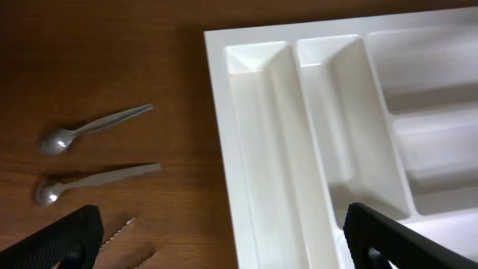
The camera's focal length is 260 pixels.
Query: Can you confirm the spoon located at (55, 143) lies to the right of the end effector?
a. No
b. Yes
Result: a
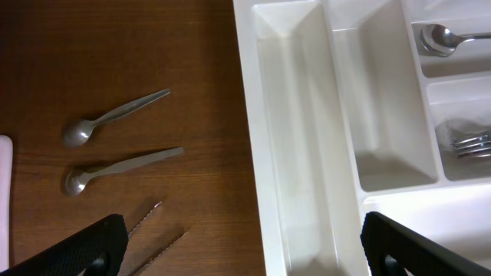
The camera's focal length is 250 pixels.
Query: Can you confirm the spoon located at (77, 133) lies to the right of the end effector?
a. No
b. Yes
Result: a
